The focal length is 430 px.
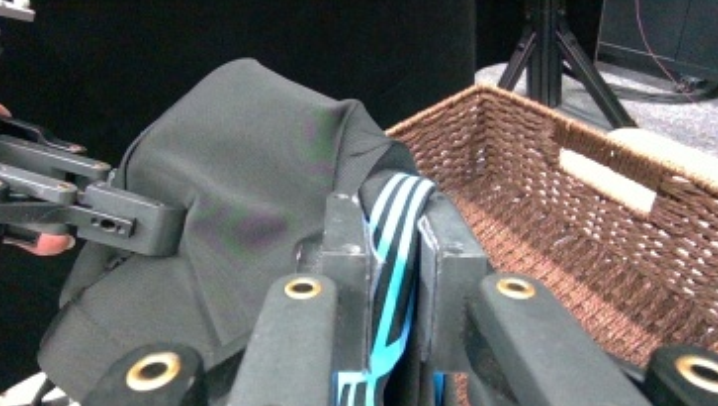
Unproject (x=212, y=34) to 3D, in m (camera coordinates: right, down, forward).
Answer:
(-0.310, -0.356, 0.892)

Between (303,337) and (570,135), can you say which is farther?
(570,135)

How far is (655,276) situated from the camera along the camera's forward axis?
12.96 inches

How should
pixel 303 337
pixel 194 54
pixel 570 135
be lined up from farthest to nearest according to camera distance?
pixel 194 54 > pixel 570 135 > pixel 303 337

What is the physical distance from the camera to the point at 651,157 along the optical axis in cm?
27.7

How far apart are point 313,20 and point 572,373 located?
3.489 ft

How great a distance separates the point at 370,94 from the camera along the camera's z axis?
46.90 inches

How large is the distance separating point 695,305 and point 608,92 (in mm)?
1159

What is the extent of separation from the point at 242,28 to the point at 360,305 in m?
0.966

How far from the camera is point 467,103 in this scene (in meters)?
0.384

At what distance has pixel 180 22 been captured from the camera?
2.789 feet

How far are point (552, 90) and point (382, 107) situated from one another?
1.949ft

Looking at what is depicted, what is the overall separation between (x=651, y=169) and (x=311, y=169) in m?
0.235

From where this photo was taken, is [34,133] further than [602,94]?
No

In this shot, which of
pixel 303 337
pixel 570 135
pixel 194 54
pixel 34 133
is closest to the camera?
pixel 303 337

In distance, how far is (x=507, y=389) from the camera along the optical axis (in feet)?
0.206

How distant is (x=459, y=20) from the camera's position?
4.171 feet

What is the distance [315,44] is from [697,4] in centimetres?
104.6

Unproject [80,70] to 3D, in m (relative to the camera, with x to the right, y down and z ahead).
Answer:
(-0.527, -0.250, 0.789)

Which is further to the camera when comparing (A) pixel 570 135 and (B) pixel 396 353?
(A) pixel 570 135

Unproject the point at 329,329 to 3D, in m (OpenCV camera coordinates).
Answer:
(-0.004, 0.018, 0.062)

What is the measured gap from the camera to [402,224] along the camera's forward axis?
95mm

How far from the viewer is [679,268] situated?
0.305 meters
